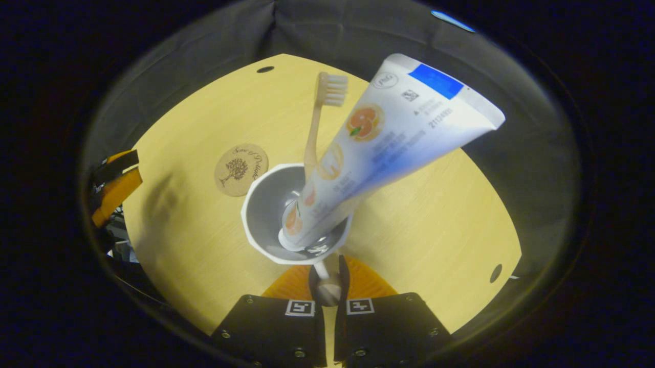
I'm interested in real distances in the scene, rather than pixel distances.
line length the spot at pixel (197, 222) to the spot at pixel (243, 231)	95 millimetres
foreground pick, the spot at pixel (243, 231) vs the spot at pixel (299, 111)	the spot at pixel (243, 231)
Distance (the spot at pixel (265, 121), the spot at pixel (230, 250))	258 millimetres
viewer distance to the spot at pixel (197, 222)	211 millimetres
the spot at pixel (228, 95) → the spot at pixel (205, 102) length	102 millimetres
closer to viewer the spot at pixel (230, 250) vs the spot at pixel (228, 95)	the spot at pixel (230, 250)
